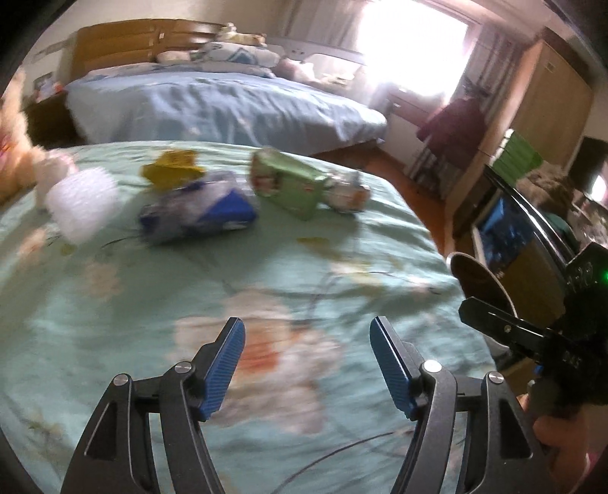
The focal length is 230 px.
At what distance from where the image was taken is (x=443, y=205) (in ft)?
6.923

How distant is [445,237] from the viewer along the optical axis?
1.554 metres

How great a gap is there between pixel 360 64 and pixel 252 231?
2069 mm

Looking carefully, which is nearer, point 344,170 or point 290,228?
point 290,228

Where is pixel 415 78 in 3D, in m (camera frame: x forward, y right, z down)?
(1.785, 1.172, -1.963)

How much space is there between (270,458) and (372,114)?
67.34 inches

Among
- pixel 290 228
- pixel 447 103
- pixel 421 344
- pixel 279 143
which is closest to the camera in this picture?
pixel 421 344

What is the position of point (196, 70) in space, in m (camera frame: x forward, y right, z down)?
(1.151, -0.784, -1.357)

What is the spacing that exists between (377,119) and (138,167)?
1614 mm

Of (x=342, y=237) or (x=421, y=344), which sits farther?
(x=342, y=237)

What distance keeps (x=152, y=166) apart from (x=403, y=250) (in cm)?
31.2

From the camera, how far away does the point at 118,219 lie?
0.182 m

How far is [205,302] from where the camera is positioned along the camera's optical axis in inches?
6.45

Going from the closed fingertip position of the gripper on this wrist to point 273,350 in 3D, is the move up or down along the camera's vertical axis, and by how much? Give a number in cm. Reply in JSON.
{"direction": "down", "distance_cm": 2.8}

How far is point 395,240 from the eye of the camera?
0.302 metres

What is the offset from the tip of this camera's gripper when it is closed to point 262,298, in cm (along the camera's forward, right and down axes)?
(5.2, -3.4, -0.5)

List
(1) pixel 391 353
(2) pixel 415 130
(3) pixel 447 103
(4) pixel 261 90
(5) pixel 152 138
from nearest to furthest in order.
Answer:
(1) pixel 391 353, (5) pixel 152 138, (4) pixel 261 90, (3) pixel 447 103, (2) pixel 415 130

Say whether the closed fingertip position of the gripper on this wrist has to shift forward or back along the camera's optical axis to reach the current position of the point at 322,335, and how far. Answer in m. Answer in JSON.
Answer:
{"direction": "forward", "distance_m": 0.047}

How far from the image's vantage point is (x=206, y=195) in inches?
7.44

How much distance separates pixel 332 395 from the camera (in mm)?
145

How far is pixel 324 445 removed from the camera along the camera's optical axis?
0.118 metres

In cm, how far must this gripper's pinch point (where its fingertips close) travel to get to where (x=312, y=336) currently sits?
4.9

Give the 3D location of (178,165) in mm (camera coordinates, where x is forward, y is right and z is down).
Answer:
(204, -131, -97)

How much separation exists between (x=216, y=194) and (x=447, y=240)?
1.666 m

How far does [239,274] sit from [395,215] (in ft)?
0.862

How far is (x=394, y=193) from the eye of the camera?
1.349 feet

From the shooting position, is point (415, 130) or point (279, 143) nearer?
point (279, 143)
